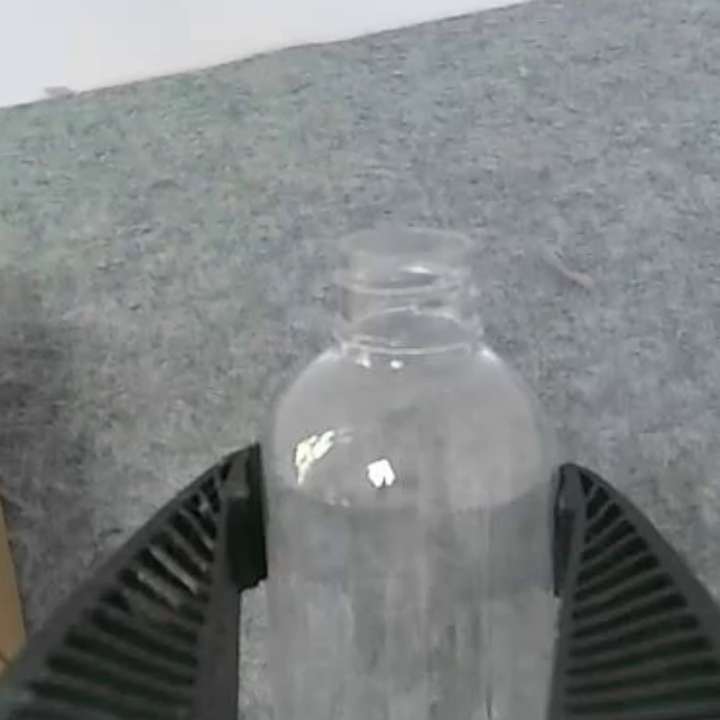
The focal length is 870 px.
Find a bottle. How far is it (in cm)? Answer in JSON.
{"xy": [409, 467], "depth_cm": 12.2}
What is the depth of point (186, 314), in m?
0.345
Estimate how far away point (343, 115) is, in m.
0.440
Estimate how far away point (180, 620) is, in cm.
9.8
